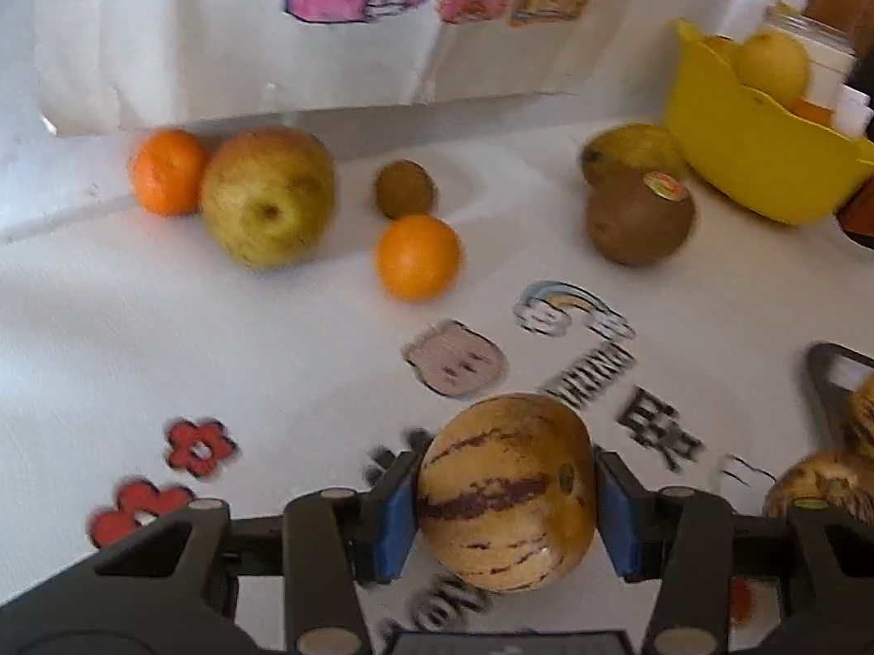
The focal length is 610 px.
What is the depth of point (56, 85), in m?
0.139
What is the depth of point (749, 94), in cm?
37.2
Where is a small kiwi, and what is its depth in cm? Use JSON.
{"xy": [640, 220], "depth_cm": 29.2}
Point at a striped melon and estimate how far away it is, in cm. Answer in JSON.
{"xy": [508, 482], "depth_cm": 12.5}
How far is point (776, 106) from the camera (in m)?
0.362
